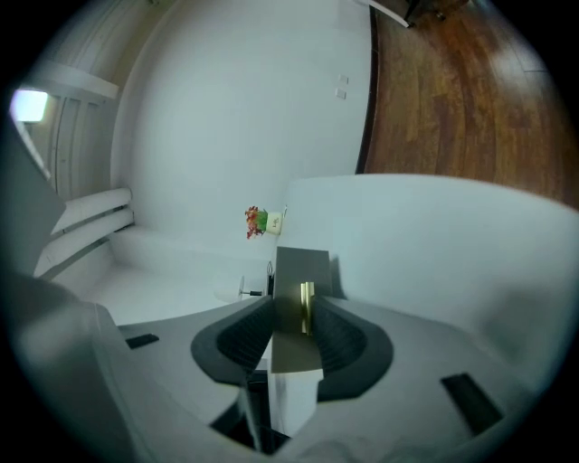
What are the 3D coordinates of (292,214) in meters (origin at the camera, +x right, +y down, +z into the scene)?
(0.010, -0.047, 0.448)

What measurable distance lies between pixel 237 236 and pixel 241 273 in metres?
0.331

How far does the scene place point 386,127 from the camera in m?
0.934

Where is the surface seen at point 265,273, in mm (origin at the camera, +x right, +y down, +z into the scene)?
(-210, 388, 1142)

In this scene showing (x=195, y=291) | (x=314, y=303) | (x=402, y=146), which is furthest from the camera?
(x=195, y=291)

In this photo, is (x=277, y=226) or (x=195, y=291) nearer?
(x=277, y=226)

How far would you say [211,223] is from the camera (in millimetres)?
1122

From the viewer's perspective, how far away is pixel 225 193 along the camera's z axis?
106.0 centimetres

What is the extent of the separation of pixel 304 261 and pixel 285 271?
19 mm

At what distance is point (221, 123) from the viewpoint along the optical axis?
2.800 ft

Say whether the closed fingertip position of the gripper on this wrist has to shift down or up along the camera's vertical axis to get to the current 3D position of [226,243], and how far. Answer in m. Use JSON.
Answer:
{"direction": "down", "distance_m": 0.084}

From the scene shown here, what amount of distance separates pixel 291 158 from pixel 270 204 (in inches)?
16.37

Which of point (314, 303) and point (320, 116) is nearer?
point (314, 303)

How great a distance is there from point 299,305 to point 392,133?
1.499 metres

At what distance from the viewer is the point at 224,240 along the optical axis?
117.8 cm

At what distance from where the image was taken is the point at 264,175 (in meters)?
1.052

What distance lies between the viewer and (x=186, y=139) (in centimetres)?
85.3

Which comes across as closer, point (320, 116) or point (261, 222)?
point (261, 222)

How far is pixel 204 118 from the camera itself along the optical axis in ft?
2.670

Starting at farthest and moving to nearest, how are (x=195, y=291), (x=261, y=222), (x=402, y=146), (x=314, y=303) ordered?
(x=195, y=291)
(x=402, y=146)
(x=261, y=222)
(x=314, y=303)

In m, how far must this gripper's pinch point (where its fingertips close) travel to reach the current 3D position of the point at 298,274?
0.022

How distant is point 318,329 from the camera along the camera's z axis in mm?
90

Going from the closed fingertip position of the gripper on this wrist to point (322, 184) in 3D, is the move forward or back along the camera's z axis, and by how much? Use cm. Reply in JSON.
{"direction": "forward", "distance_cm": 10.9}

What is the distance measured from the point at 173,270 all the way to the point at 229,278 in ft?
2.483

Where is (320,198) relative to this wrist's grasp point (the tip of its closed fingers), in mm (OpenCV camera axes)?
(58, -103, 111)

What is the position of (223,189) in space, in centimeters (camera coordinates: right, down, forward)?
(-54.8, -32.9, 104.9)

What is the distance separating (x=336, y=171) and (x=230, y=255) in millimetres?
1154
